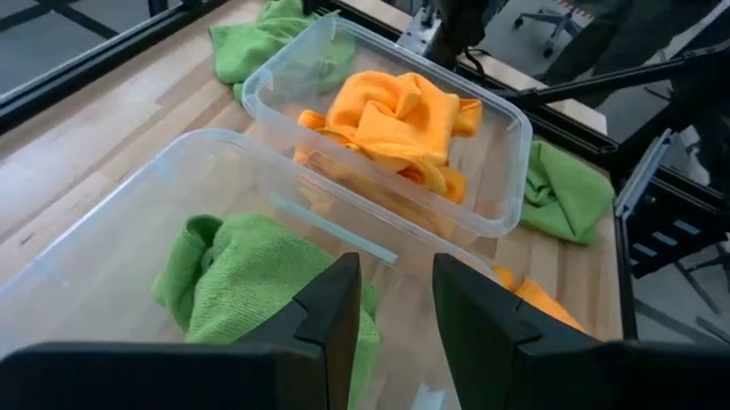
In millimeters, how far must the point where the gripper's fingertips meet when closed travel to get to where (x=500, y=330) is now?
47

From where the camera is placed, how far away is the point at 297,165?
269mm

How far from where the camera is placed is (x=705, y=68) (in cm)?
50.0

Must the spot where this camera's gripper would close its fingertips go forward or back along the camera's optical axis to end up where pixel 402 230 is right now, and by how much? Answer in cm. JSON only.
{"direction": "forward", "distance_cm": 16.0}

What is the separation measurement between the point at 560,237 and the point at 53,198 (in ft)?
1.951

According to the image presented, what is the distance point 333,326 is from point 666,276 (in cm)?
240.2

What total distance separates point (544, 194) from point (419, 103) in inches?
10.98

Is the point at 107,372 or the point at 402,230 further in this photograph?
the point at 402,230

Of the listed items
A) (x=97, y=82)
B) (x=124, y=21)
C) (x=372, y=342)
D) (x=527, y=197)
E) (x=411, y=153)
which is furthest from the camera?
(x=124, y=21)

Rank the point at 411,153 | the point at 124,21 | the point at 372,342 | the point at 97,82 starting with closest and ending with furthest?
the point at 372,342 → the point at 411,153 → the point at 97,82 → the point at 124,21

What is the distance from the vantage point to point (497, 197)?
34.2 cm

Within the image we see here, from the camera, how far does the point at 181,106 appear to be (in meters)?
0.458

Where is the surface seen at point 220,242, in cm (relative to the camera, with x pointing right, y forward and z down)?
(-10.8, 27.2, 2.5)

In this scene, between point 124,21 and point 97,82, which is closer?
point 97,82

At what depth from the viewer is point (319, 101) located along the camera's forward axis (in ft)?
1.482

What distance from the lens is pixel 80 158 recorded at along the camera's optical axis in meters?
0.381

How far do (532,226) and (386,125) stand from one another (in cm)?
29.7

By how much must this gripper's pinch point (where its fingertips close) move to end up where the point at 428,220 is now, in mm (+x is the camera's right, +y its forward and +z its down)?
(39, 192, -9)

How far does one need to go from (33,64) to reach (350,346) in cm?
203.3

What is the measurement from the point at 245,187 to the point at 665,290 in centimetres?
221.8

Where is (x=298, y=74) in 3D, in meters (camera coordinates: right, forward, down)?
(-0.070, 0.374, -0.136)

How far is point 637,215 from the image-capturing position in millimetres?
689

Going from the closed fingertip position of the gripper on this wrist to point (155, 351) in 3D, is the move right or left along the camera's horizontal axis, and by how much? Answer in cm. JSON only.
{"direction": "left", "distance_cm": 3.0}

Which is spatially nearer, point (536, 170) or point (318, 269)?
point (318, 269)

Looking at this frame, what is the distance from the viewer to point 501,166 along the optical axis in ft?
1.265

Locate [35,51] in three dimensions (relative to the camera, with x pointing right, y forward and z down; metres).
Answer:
(-1.377, 1.519, -0.650)

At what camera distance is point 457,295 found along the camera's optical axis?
8.3 cm
